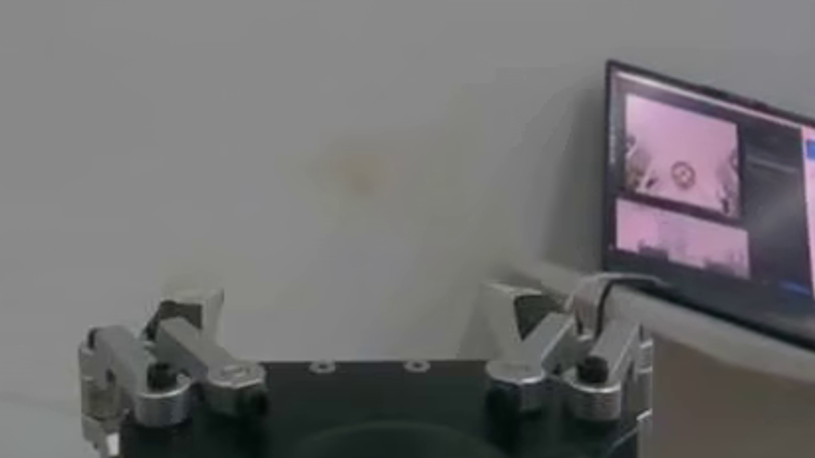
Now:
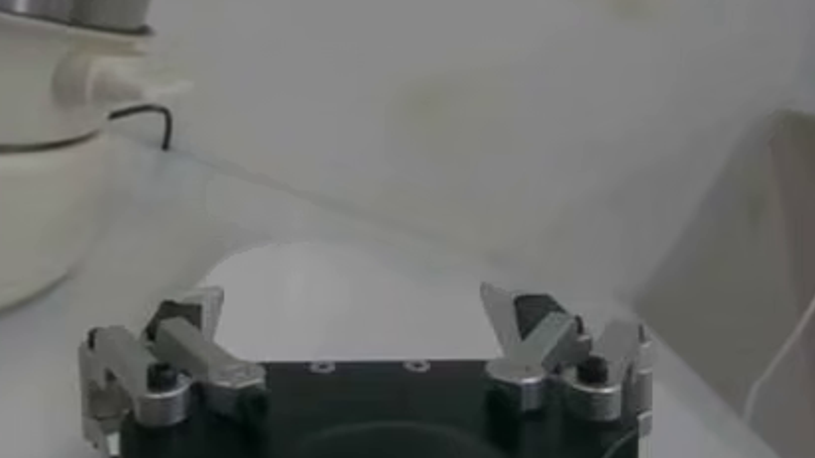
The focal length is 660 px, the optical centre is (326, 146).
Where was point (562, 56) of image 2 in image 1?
[306, 238]
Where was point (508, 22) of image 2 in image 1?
[252, 211]
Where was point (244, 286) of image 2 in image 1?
out of view
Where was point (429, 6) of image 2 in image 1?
[174, 203]
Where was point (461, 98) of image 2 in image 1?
[215, 288]
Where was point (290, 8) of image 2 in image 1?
[32, 218]
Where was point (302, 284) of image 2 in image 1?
out of view
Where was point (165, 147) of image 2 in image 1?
out of view
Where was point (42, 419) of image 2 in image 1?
out of view
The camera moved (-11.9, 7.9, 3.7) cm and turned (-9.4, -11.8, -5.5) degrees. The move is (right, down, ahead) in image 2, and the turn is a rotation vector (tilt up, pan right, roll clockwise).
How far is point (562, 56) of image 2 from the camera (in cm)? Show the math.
In image 1: (306, 238)
Lens distortion: small
With the camera's turn undone = (306, 238) rotated by (9.4, 11.8, 5.5) degrees = (439, 134)
Parallax in x = 439 - 562 = -123 px
Pixels from centre = 439 - 326 = 113 px
Depth = (focal length × move right - pixels from centre × move ahead) / parallax = (660 × (-11.9) - 113 × 3.7) / (-123) = (-7854 - 418.1) / (-123) = -8272.1 / (-123) = 67.3 cm
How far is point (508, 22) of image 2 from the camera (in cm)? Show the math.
In image 1: (252, 211)
Lens distortion: small
With the camera's turn undone = (252, 211) rotated by (9.4, 11.8, 5.5) degrees = (388, 101)
Parallax in x = 388 - 508 = -120 px
Pixels from centre = 388 - 326 = 62 px
Depth = (focal length × move right - pixels from centre × move ahead) / parallax = (660 × (-11.9) - 62 × 3.7) / (-120) = (-7854 - 229.4) / (-120) = -8083.4 / (-120) = 67.4 cm
